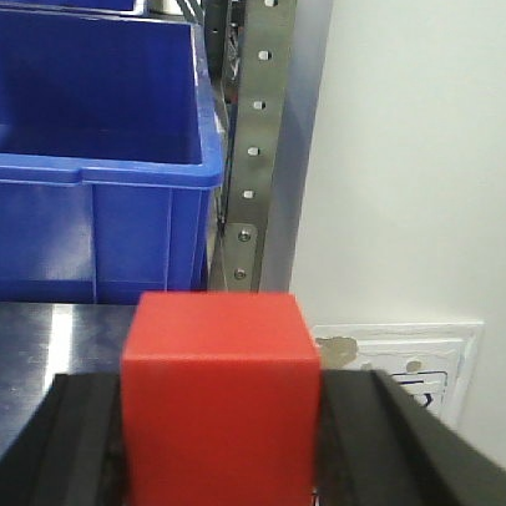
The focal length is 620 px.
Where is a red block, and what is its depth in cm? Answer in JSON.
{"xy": [222, 367], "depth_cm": 9.6}
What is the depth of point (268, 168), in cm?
66.2
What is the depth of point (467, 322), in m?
0.883
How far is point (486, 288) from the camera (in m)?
0.863
